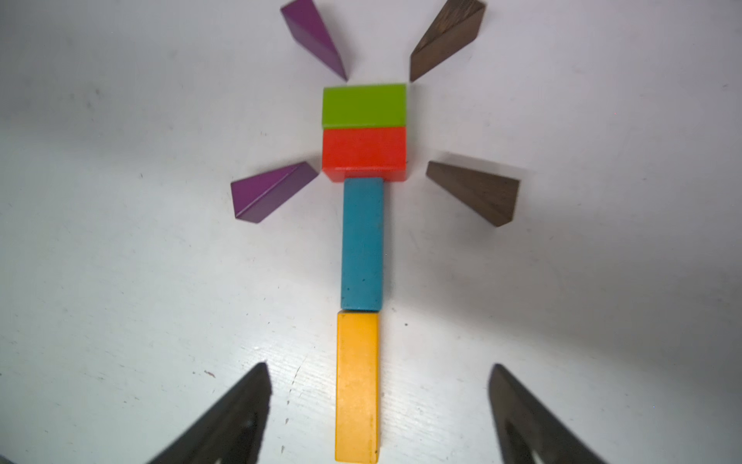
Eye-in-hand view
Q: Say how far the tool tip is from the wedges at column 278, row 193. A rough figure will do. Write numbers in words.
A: One hundred forty-seven millimetres
